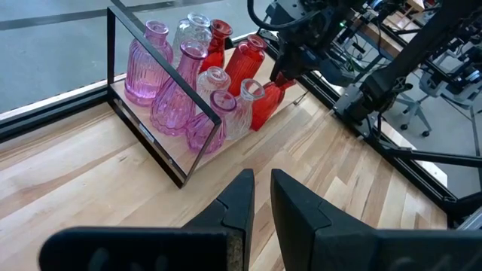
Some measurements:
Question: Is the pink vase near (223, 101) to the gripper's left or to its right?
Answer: left

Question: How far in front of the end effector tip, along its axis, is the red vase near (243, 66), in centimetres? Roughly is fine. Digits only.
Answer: 33

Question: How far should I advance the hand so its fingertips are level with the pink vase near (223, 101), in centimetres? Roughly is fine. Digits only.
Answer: 22

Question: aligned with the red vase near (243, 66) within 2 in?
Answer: yep

